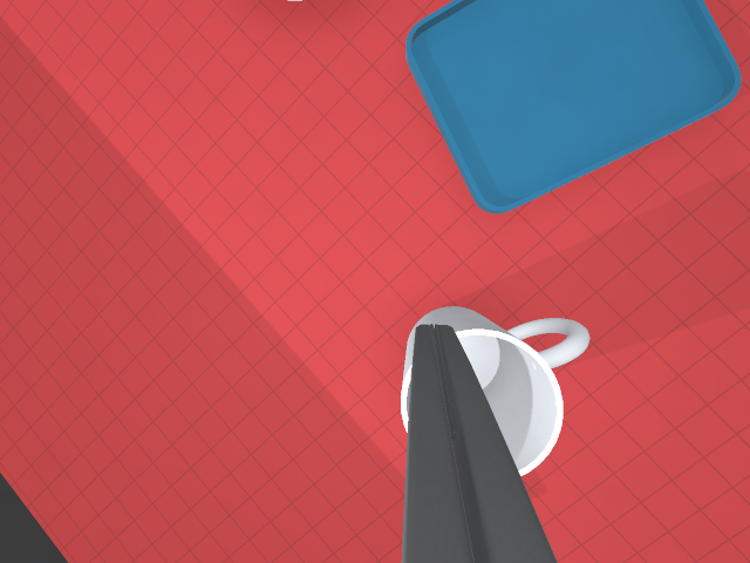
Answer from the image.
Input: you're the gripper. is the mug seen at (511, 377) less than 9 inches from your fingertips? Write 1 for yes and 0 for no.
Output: 1
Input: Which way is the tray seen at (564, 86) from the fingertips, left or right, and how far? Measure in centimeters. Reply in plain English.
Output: The left-right offset of the tray seen at (564, 86) with respect to the end effector is 11.7 centimeters to the right.
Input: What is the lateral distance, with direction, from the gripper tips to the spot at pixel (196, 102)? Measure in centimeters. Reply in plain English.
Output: Relative to the jaws, the side-to-side position of the spot at pixel (196, 102) is 18.8 centimeters to the left.
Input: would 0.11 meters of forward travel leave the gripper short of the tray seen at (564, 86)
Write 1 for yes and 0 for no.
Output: 1
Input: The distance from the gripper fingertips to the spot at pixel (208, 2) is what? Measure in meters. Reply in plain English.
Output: The straight-line distance between the gripper tips and the spot at pixel (208, 2) is 0.349 meters.
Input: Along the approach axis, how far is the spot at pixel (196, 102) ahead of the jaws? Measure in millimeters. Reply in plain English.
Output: Counting only the direction the gripper points, the spot at pixel (196, 102) is ahead of the jaw tips by 230 millimeters.
